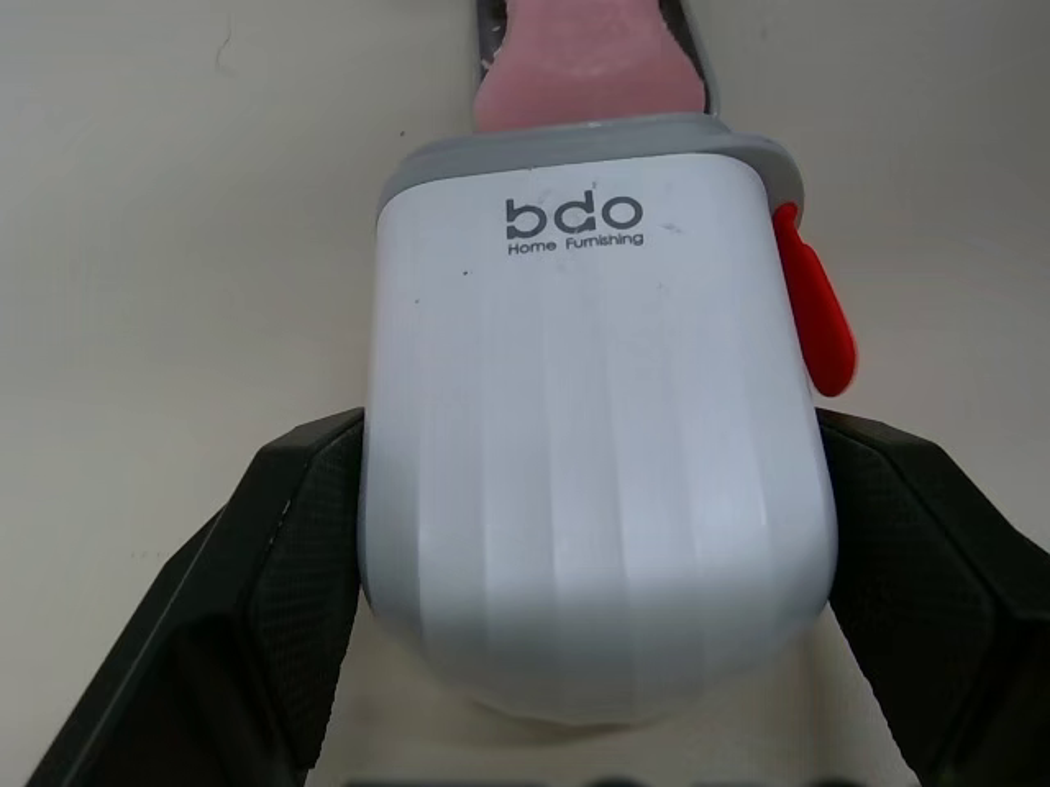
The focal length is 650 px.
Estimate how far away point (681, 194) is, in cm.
9.2
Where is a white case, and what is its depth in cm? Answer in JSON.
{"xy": [599, 523], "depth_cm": 7.1}
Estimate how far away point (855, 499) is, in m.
0.079
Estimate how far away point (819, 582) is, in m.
0.071
